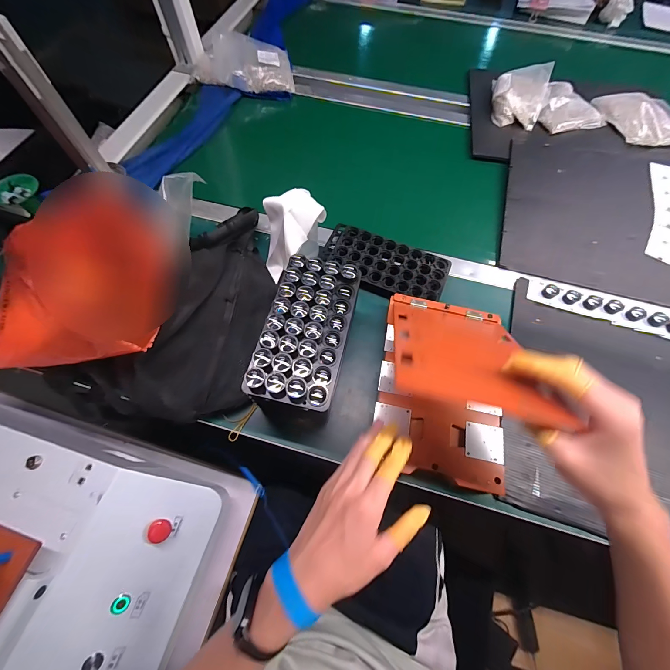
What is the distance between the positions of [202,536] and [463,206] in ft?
2.754

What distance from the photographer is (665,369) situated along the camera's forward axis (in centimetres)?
47.9

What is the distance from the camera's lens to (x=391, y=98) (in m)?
0.772

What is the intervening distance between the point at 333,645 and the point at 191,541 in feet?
0.817

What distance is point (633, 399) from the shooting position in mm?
239

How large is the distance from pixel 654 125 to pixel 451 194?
1.450 feet

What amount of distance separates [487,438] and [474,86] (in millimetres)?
844

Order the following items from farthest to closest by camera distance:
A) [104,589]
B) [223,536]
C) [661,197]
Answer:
1. [661,197]
2. [223,536]
3. [104,589]

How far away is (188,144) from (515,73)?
77.3 cm

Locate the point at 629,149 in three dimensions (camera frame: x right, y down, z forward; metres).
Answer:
(0.640, -0.404, 0.657)

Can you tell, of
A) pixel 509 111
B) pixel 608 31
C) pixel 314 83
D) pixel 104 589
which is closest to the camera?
pixel 104 589

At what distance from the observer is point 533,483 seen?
394mm

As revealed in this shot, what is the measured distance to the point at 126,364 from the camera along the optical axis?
1.336ft

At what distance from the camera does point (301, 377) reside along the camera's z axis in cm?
33.4

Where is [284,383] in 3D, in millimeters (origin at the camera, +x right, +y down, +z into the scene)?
(-56, 54, 335)

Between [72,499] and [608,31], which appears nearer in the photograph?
[72,499]

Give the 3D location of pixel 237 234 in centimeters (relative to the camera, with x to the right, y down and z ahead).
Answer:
(-16.6, -17.2, 51.7)

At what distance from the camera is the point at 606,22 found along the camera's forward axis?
2.982 feet

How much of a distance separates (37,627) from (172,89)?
3.348 feet

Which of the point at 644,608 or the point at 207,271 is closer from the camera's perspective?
the point at 644,608

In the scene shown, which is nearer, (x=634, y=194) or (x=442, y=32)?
(x=634, y=194)

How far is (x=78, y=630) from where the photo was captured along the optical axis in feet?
1.201

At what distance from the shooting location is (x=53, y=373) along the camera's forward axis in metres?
0.431
